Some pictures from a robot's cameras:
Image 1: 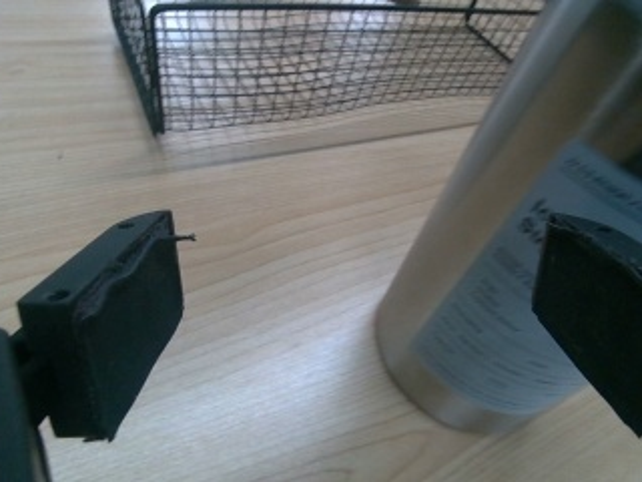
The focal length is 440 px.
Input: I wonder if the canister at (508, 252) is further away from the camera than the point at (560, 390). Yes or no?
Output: no
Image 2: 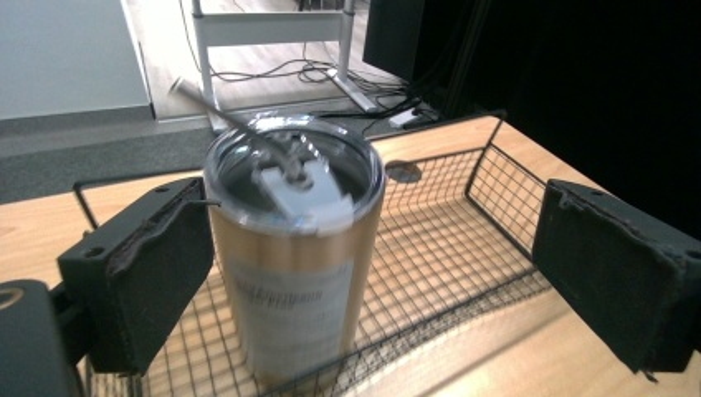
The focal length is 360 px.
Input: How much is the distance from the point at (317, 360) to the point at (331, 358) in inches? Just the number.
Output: 0.5
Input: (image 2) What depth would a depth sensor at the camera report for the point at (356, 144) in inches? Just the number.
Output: 7.6
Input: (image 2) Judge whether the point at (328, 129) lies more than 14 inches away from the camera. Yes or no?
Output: no
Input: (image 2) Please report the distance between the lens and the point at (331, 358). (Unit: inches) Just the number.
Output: 8.7
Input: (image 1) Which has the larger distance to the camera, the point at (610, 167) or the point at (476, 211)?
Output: point at (476, 211)
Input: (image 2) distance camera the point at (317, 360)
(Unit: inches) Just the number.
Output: 8.4
